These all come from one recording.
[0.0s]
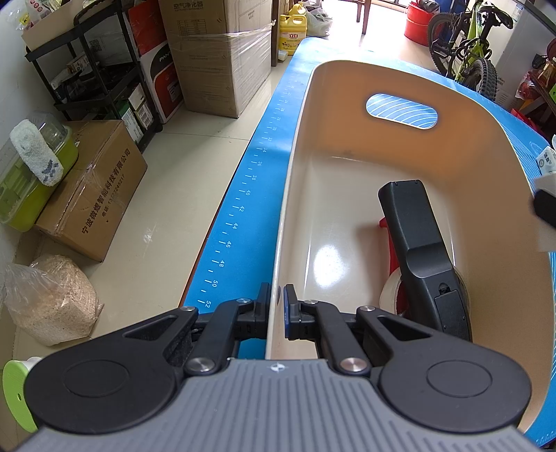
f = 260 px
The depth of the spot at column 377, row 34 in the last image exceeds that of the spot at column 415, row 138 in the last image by 46.8 inches.
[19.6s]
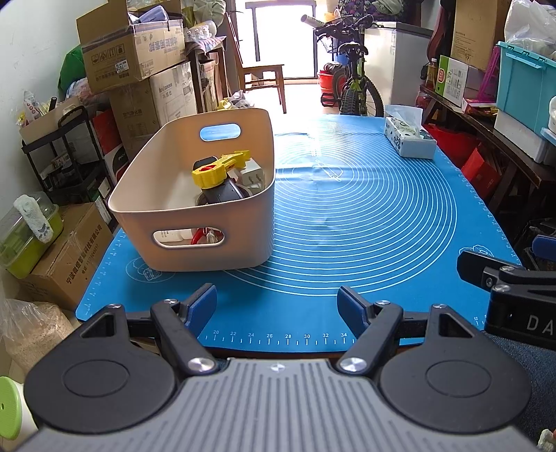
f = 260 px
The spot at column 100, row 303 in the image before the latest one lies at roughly 24.6 inches from the camera.
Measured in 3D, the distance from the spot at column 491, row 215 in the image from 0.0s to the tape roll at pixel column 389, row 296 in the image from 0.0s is 5.2 inches.
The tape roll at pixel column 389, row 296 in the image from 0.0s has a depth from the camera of 8.0 inches.
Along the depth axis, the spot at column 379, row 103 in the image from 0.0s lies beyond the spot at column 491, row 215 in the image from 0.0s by 6.0 inches.
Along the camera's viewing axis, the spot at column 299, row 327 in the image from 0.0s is 3.6 inches out.
